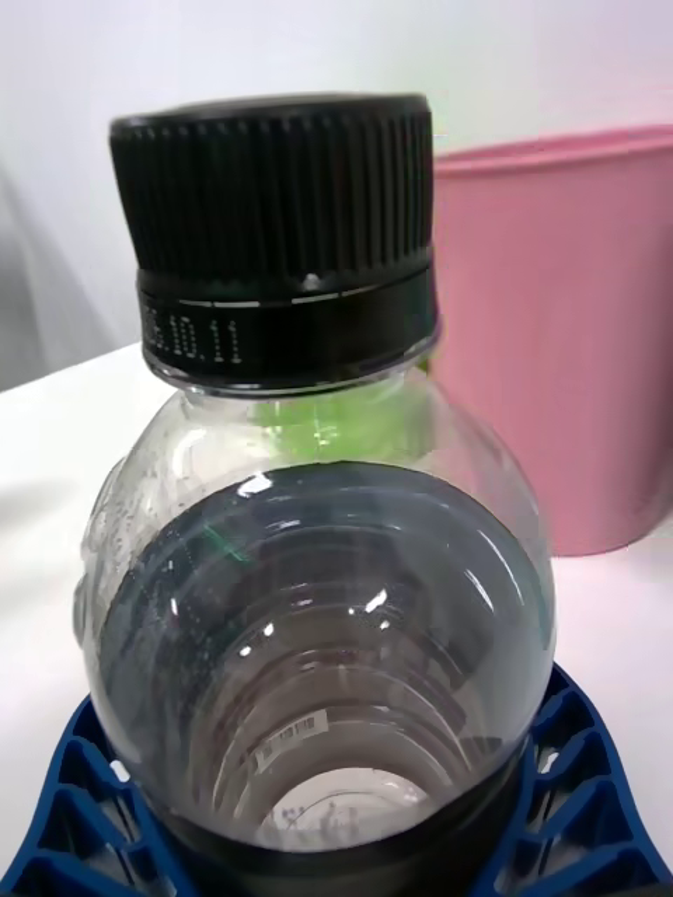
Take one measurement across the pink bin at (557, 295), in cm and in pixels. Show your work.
True size: about 26.0 cm
Edges: (553, 140), (553, 544)
Apparent size = 544 - 140 = 404 px
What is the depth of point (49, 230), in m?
1.056
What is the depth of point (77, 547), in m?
0.432
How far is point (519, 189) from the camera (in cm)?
24.6
